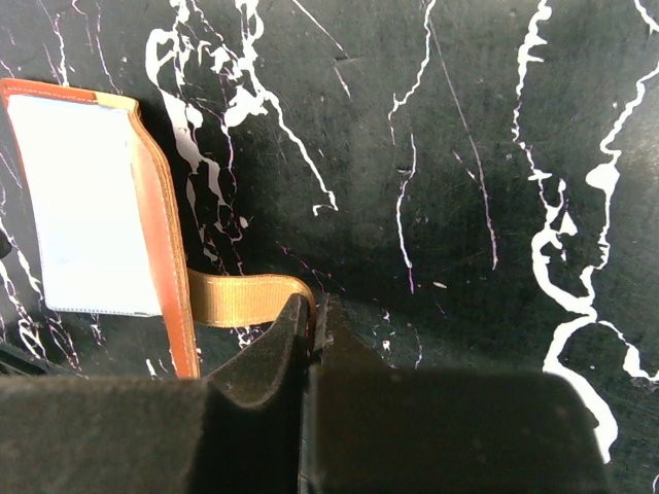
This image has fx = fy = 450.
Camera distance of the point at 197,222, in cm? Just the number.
19.1
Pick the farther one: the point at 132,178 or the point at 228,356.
point at 228,356
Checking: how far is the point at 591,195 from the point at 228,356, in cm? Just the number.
17.5
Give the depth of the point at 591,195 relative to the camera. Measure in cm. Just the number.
11.5
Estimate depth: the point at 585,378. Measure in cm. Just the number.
13.7
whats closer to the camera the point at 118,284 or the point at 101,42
point at 101,42
